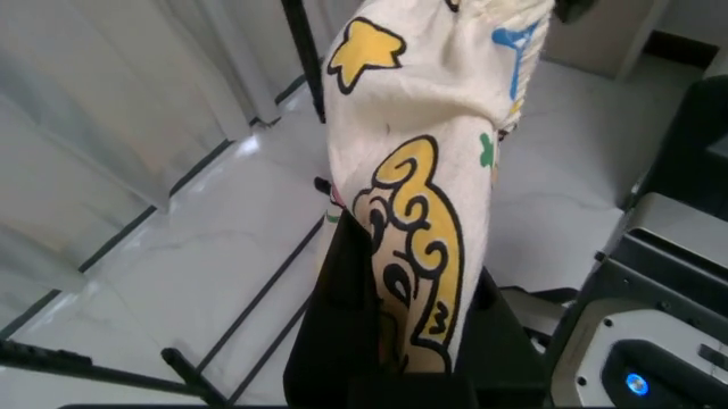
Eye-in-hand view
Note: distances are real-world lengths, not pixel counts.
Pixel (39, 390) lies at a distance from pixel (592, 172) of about 188 cm.
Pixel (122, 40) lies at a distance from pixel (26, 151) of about 41 cm.
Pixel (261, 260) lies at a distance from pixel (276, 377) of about 37 cm.
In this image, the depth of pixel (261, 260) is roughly 123 cm.
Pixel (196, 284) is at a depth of 121 cm.
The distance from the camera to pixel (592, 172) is 123 cm.
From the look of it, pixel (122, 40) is 107 cm from the camera.
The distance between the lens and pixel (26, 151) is 103 cm.
